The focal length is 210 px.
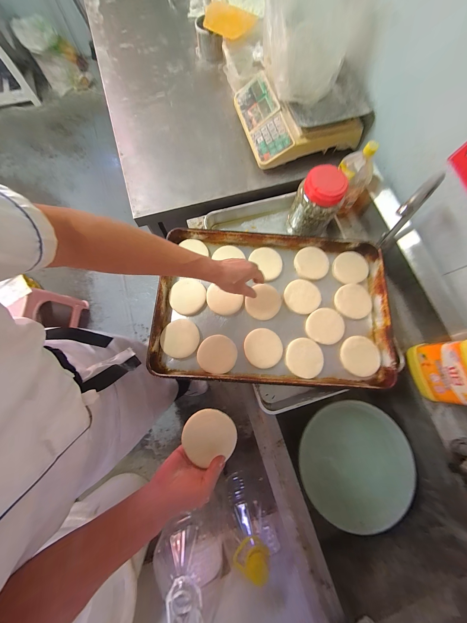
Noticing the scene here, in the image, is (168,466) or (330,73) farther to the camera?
(330,73)

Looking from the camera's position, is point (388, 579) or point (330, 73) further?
point (330, 73)

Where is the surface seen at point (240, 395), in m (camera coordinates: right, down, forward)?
(0.046, 0.532, 1.337)

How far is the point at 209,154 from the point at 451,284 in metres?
0.90

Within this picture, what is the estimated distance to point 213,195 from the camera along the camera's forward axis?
2.342 feet

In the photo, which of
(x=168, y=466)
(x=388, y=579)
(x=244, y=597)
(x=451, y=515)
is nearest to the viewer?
(x=168, y=466)

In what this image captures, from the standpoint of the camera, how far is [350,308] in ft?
1.95

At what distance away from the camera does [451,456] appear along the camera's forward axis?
1.939 feet

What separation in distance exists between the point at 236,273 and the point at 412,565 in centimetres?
94.5

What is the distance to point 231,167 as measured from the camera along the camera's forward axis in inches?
30.34

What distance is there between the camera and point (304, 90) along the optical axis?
25.93 inches

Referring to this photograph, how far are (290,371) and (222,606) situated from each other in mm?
1045

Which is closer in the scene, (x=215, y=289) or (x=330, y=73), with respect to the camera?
(x=215, y=289)

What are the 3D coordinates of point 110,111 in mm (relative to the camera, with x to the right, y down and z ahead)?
(-484, -785, 825)

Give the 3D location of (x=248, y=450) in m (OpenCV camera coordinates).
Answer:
(0.087, 0.818, 1.237)

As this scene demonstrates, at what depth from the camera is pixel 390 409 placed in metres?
0.77

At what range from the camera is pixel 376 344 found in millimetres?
587

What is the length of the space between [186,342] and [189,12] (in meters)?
1.73

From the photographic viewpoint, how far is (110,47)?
967mm

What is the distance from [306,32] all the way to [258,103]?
9.24 inches

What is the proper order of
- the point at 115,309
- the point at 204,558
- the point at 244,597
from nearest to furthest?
the point at 244,597, the point at 204,558, the point at 115,309

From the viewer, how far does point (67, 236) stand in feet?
0.94

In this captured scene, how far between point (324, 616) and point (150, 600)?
0.91 m
